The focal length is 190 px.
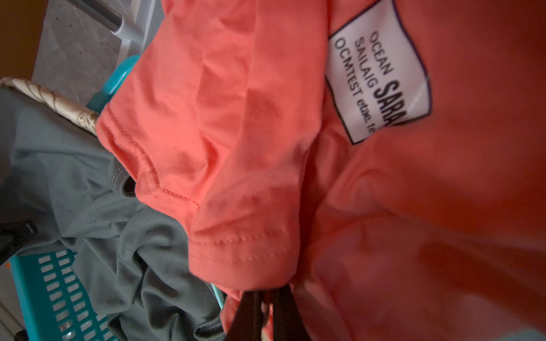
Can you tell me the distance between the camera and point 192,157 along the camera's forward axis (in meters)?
0.118

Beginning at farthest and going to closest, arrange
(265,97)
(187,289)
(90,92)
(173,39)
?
(90,92), (187,289), (173,39), (265,97)

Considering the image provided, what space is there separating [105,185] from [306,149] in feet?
0.657

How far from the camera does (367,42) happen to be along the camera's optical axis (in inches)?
2.91

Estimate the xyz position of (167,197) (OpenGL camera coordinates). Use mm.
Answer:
(-64, -18, -123)

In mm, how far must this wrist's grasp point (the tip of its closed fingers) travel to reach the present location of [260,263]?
26

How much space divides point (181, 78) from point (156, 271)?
18.2 centimetres

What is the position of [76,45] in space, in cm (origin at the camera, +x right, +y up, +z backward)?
(-38.3, 22.7, -38.4)

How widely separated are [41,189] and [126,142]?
15.2 cm

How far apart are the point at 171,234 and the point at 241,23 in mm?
193

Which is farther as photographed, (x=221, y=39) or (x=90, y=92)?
(x=90, y=92)

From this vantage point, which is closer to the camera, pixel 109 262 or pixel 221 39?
pixel 221 39

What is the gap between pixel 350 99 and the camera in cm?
8.1

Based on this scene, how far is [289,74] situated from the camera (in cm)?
7.9

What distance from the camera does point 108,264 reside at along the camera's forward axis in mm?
203

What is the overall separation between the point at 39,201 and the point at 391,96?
1.048 ft

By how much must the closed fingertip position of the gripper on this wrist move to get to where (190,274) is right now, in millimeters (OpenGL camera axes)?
(-77, -50, -95)

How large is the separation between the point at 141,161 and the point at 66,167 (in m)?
0.123

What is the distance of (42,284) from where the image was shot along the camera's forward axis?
8.12 inches

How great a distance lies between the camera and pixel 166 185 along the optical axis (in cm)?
12.3

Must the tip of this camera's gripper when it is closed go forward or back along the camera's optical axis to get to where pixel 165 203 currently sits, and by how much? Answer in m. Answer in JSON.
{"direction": "forward", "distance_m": 0.029}

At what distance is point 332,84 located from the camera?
82 mm

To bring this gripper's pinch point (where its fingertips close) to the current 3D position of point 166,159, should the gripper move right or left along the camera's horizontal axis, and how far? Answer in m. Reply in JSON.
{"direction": "left", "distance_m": 0.066}

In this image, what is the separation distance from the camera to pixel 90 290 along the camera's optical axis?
0.218 meters

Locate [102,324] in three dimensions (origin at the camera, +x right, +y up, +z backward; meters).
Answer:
(-0.187, -0.168, -0.217)

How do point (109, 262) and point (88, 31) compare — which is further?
point (88, 31)

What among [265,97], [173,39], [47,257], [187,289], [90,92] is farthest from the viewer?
[90,92]
